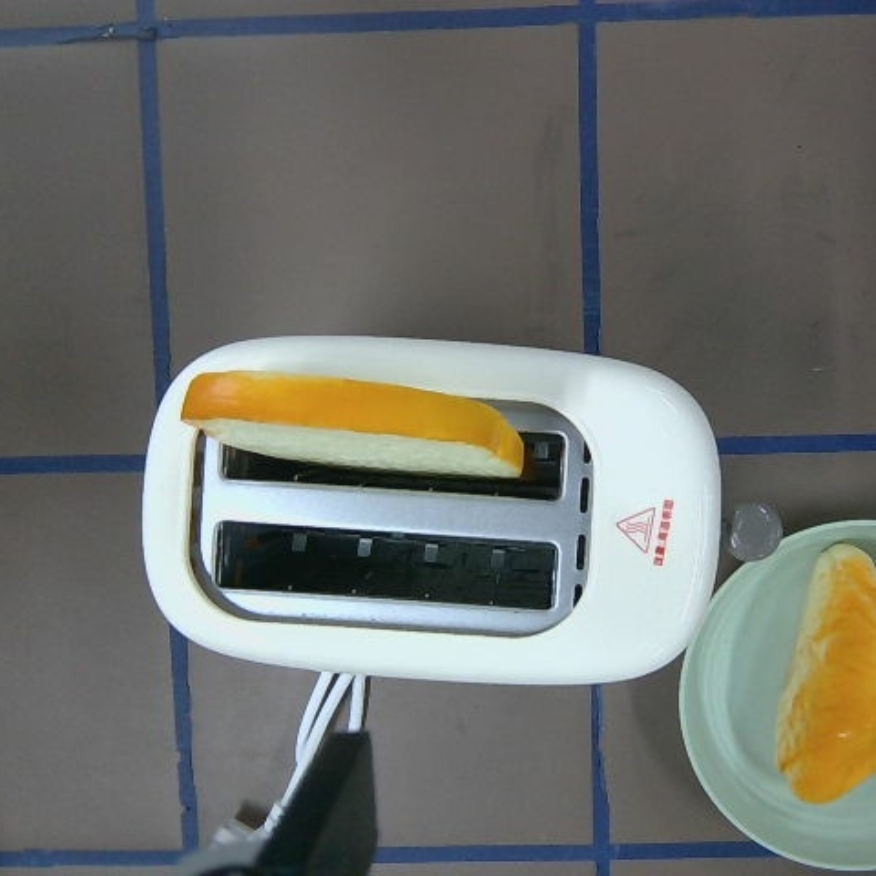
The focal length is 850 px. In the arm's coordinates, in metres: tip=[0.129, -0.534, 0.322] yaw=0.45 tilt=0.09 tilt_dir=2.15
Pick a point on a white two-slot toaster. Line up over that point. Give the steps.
White two-slot toaster: at (568, 573)
Going straight down, the gripper lands at: (600, 583)
Offset right in the picture ~ -0.012 m
Offset up in the picture ~ 0.003 m
Picture right, in the arm's axes = (cos(yaw), sin(yaw)) = (cos(0.45), sin(0.45)) = (0.900, 0.435)
Picture up, in the arm's axes = (-sin(yaw), cos(yaw)) = (-0.435, 0.900)
Move = offset right * picture right + offset up * picture up = -0.012 * (0.900, 0.435) + 0.003 * (-0.435, 0.900) = (-0.012, -0.003) m
Target = tip + move = (0.129, -0.534) + (-0.012, -0.003) = (0.117, -0.537) m
Distance to move = sqrt((-0.012)**2 + (-0.003)**2) = 0.012 m
Lined up before the move (within 0.02 m)? 0.012 < 0.02, so yes
